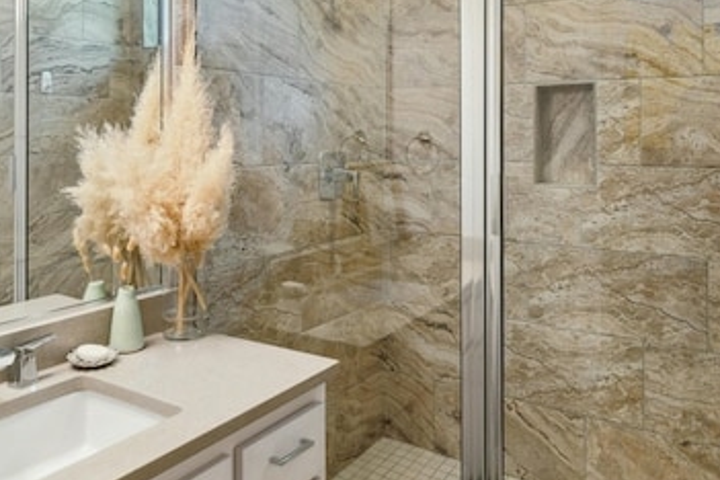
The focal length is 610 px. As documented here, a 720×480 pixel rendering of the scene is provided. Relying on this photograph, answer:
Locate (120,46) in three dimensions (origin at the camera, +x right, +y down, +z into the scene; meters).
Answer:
(-0.64, -0.52, 1.57)

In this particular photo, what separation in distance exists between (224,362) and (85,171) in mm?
567

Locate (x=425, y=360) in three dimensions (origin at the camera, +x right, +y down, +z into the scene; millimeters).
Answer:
(161, 286, 1545)

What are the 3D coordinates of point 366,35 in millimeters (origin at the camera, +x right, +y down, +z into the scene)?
(15, -515, 1471)

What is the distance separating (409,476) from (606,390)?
2.02ft

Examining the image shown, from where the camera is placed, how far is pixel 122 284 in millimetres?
1547

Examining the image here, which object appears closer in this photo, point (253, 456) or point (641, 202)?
point (253, 456)

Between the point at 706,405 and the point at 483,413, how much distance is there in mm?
658

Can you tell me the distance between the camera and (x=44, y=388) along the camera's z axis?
1.32m

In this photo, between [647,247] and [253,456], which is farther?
[647,247]

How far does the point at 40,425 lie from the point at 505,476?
1.04 m

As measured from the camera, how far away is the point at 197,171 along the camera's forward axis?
4.93 ft

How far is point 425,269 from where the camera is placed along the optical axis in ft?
4.91

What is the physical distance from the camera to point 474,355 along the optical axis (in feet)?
4.74

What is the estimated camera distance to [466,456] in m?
1.50

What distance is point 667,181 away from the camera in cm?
156

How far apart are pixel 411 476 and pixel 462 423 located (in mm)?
237

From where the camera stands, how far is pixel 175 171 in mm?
1496

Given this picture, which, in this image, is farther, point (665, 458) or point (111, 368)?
point (665, 458)

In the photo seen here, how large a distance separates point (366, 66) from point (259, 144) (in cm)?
39

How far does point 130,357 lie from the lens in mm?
1510
